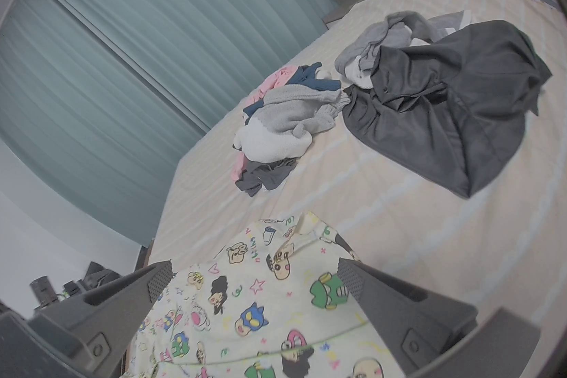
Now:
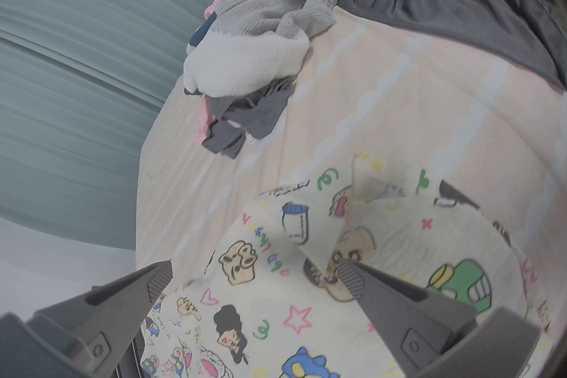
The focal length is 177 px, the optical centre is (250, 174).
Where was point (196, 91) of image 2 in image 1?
[240, 149]
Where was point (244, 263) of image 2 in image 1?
[240, 252]
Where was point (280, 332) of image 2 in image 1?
[246, 293]
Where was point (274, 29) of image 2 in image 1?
[292, 129]
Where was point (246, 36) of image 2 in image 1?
[274, 133]
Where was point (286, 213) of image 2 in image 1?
[265, 231]
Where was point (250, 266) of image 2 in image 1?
[242, 254]
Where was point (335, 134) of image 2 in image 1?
[304, 200]
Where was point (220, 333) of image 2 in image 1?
[212, 294]
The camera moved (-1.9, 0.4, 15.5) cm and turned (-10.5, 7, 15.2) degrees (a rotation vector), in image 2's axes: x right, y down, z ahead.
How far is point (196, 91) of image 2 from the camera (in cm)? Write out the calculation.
Match in image 1: (240, 149)
Lens distortion: too large to triangulate
Depth by eye ≈ 25.3 cm
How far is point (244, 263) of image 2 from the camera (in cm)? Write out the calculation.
Match in image 1: (240, 252)
Lens distortion: too large to triangulate
Depth by eye ≈ 15.0 cm
